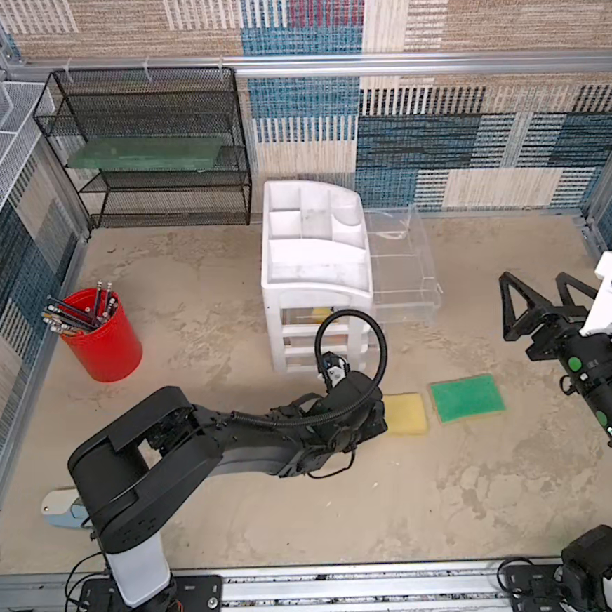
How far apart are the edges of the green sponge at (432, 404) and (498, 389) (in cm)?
12.4
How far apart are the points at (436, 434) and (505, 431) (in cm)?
11.6
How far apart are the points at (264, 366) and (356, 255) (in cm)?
27.8
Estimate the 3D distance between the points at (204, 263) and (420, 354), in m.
0.495
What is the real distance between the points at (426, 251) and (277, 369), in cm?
34.3
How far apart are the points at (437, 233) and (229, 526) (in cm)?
73.3
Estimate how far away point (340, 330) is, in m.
0.874
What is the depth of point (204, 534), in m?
0.812
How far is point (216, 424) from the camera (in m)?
0.528
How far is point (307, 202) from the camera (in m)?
0.942
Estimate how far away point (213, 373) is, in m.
0.986
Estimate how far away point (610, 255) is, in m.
0.547
